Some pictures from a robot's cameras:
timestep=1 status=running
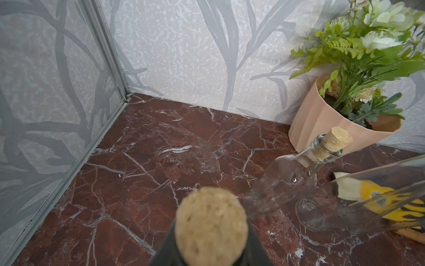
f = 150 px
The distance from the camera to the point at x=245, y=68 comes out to four hundred sixty-three millimetres.
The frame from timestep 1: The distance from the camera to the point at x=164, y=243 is sixty-seven millimetres.
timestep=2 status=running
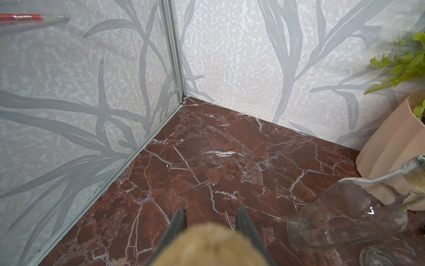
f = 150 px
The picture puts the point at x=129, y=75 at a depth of four hundred thirteen millimetres.
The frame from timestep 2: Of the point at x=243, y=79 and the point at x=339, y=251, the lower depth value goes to the point at x=339, y=251.
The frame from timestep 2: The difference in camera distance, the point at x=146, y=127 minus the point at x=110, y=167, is eighty-six millimetres.
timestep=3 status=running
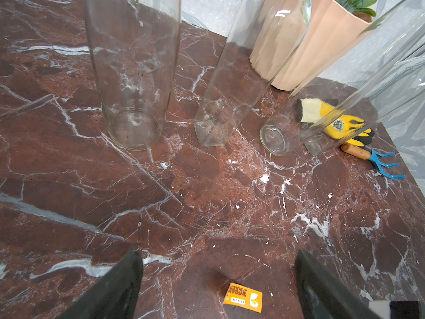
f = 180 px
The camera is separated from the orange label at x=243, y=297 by two hundred twenty-two millimetres.
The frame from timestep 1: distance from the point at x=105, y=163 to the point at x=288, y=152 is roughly five hundred thirty-five millimetres
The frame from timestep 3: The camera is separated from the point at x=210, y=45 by four hundred twenty-six millimetres.
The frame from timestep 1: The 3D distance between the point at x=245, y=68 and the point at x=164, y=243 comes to four hundred seventy-five millimetres.
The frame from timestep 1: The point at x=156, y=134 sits four hundred sixty millimetres from the camera.
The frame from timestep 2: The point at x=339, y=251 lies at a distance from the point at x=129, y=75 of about six hundred nineteen millimetres.
